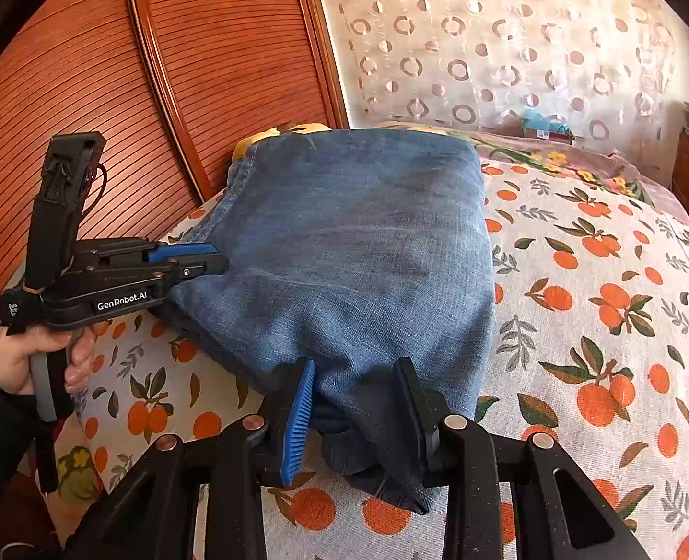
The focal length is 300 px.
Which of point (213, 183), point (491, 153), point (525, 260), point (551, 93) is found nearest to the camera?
point (525, 260)

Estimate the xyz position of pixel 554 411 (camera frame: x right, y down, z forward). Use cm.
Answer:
(11.0, 6.8, 11.6)

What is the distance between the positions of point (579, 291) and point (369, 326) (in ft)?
0.529

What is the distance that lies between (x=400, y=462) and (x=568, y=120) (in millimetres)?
2173

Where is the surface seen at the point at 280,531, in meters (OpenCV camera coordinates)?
(-0.033, 0.122, 0.103)

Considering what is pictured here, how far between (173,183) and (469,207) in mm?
754

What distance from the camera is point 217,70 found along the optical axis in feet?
2.173

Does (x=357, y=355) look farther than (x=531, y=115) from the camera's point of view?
No

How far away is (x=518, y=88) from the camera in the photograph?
1.370 m

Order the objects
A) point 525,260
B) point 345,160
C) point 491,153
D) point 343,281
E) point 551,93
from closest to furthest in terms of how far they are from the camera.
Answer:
1. point 343,281
2. point 525,260
3. point 345,160
4. point 491,153
5. point 551,93

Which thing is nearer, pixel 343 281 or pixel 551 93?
pixel 343 281

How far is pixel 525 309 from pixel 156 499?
0.207m

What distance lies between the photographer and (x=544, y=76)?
3.958ft

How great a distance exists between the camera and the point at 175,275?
15.4cm

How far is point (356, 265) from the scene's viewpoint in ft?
0.548

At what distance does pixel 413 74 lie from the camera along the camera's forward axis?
1669 millimetres

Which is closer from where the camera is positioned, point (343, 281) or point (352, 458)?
point (352, 458)

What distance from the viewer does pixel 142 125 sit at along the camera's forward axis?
54.1 centimetres

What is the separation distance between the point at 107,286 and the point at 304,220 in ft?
0.474

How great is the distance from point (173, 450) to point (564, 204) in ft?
1.164

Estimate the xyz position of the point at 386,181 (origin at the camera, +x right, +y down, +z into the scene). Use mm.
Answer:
(34, -81, 233)

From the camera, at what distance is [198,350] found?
20.1cm

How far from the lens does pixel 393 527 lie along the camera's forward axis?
0.097 meters
